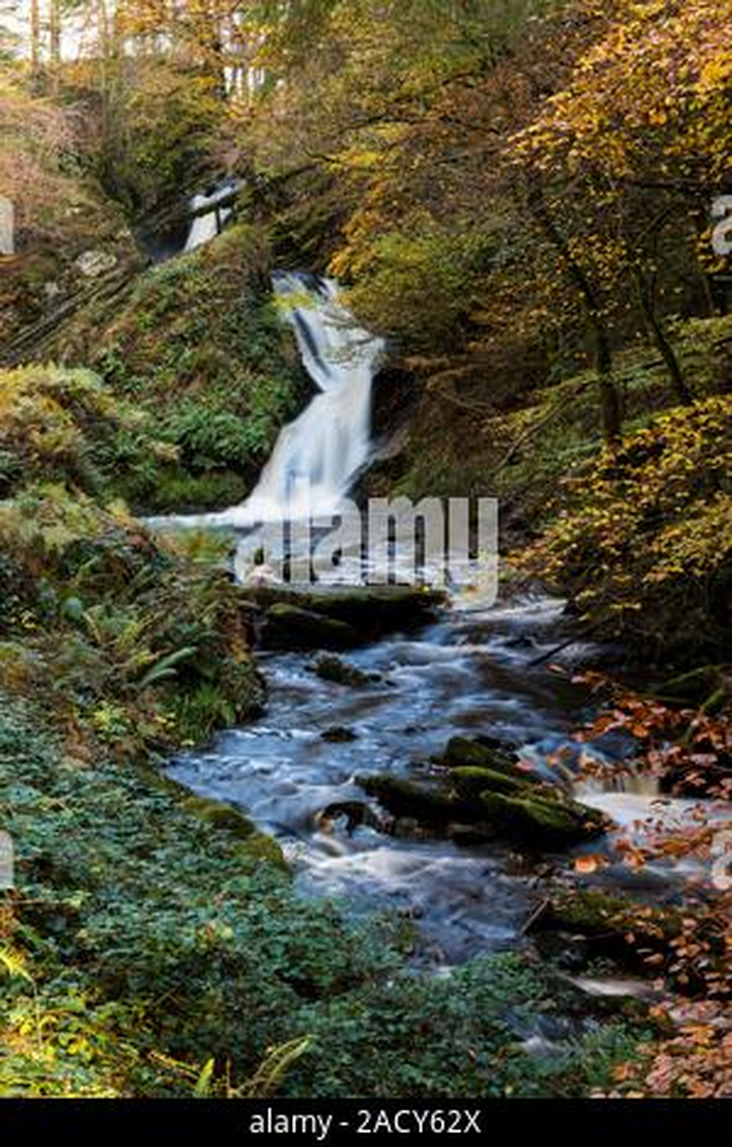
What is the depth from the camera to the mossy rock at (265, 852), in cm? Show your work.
Edge pixels: (244, 840), (290, 866)
True span across the view ≈ 32.0 cm
Span in the image = √((290 − 244)² + (866 − 840)²) = 53 px
Focal length ≈ 1010 px
Distance = focal length × true span / span in the image = 1010 × 32.0 / 53 = 609.8 cm
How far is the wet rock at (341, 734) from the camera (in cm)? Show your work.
Edge pixels: (320, 735), (356, 735)
True span across the view ≈ 31.9 cm
Span in the image = 356 − 320 = 36 px
Distance = focal length × true span / span in the image = 1010 × 31.9 / 36 = 895.0 cm
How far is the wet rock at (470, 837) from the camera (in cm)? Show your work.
Edge pixels: (448, 835), (492, 836)
True span across the view ≈ 30.1 cm
Span in the image = √((492 − 448)² + (836 − 835)²) = 44 px
Distance = focal length × true span / span in the image = 1010 × 30.1 / 44 = 690.9 cm
